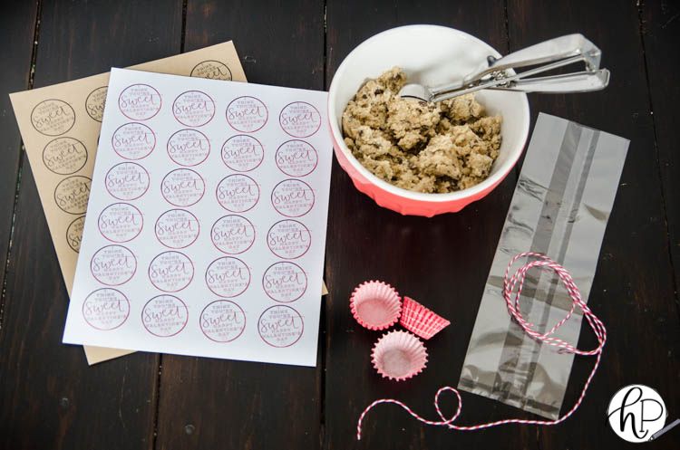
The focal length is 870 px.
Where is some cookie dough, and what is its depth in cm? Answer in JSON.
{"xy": [421, 138], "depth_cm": 76.8}
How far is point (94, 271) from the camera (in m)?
0.806
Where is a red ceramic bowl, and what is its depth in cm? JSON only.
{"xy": [424, 69], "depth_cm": 78.5}
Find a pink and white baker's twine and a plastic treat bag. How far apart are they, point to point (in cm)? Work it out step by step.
Pink and white baker's twine: at (530, 331), depth ≈ 80.5 cm
Plastic treat bag: at (561, 235), depth ≈ 82.8 cm
Offset across the image ≈ 9.5 cm
Depth offset = 82.8 - 80.5 = 2.3 cm
Total distance = √(offset across the image² + depth offset²) = √(9.5² + 2.3²) = 9.8 cm
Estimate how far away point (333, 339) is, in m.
0.802
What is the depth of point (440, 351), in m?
0.802
